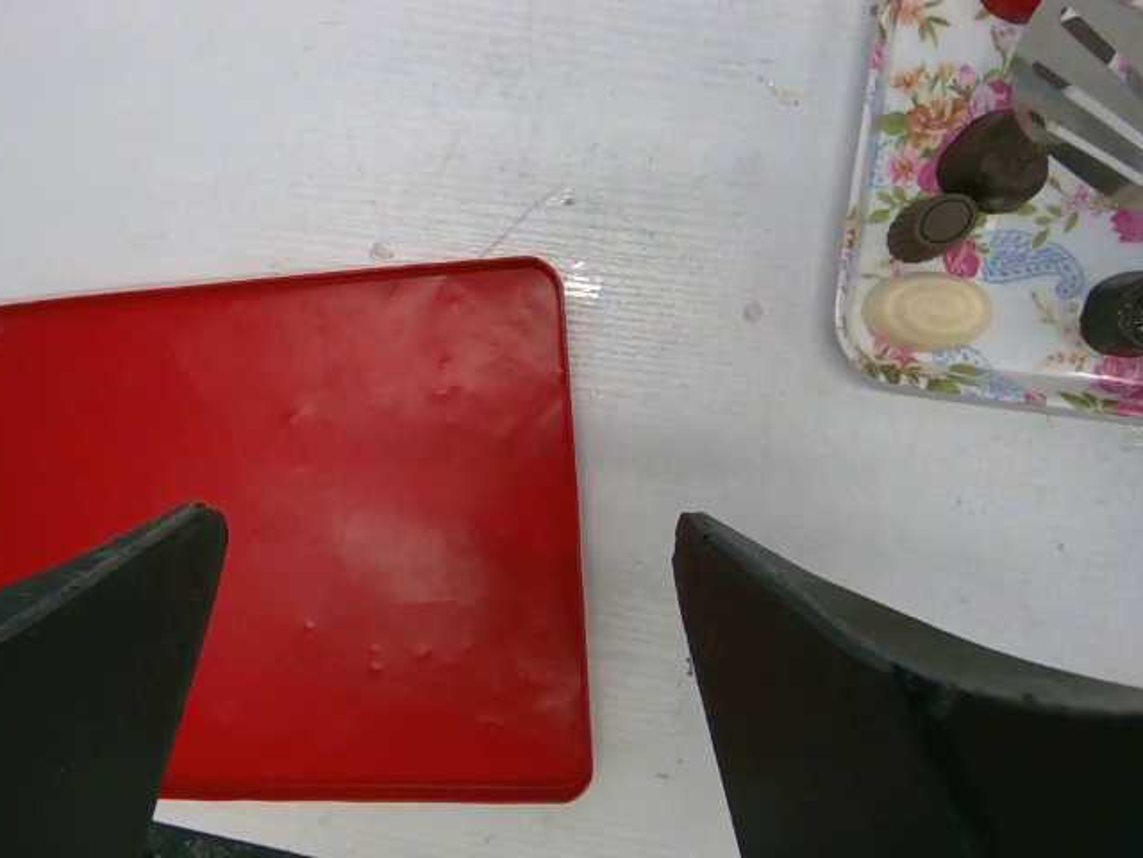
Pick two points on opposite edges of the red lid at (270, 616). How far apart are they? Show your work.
Real size ≈ 20.7 cm
Edges: (245, 281), (284, 800)
Size in the image = sqrt((284 - 245)^2 + (800 - 281)^2) = 520 px
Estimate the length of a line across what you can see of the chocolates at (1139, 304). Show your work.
Real size ≈ 2.6 cm
Edges: (1139, 272), (1139, 354)
Size in the image = 354 - 272 = 82 px
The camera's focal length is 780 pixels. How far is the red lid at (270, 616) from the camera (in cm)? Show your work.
Distance = focal length * real size / size in the image = 780 * 20.7 / 520 = 31.1 cm
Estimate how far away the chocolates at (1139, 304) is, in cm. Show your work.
Distance = focal length * real size / size in the image = 780 * 2.6 / 82 = 24.7 cm
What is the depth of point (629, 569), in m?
0.288
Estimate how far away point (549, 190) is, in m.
0.282
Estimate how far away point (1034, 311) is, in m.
0.259
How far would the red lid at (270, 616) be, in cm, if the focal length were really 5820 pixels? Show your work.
Distance = focal length * real size / size in the image = 5820 * 20.7 / 520 = 231.7 cm
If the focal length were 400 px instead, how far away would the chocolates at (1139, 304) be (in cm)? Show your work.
Distance = focal length * real size / size in the image = 400 * 2.6 / 82 = 12.7 cm
